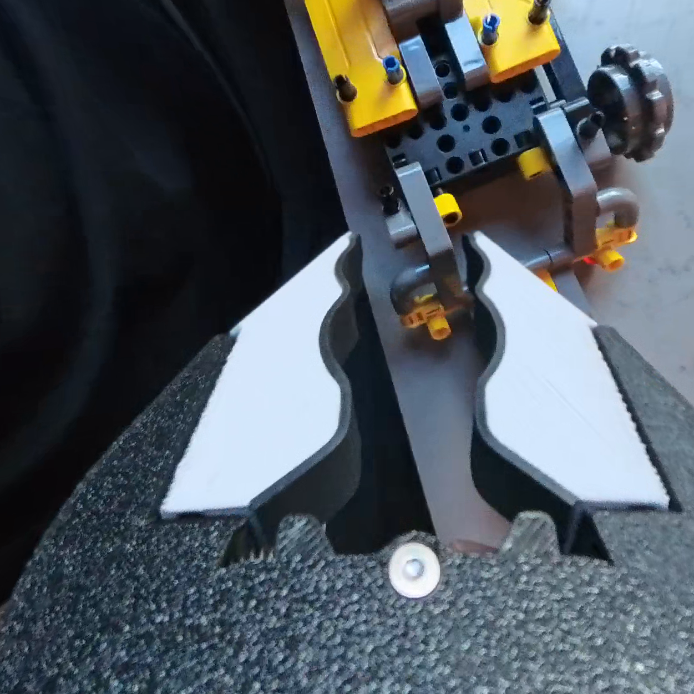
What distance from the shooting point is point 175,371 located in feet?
0.716

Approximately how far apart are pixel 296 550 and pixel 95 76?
0.200 metres

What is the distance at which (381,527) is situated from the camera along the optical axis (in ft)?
0.864

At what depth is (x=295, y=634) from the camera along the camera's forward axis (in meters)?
0.053

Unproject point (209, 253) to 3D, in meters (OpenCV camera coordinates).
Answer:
(-0.061, -0.048, 0.220)

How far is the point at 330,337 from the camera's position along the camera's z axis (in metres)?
0.098

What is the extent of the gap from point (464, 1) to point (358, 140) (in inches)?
2.42

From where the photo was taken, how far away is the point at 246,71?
0.250 m

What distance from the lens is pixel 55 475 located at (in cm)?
19.7

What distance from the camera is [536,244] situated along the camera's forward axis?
0.522ft

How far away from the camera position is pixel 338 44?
0.438 ft

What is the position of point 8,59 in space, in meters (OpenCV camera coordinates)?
(-0.110, -0.098, 0.157)

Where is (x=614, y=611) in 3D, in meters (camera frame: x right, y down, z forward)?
(0.030, 0.028, 0.049)

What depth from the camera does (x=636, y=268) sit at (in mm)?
154
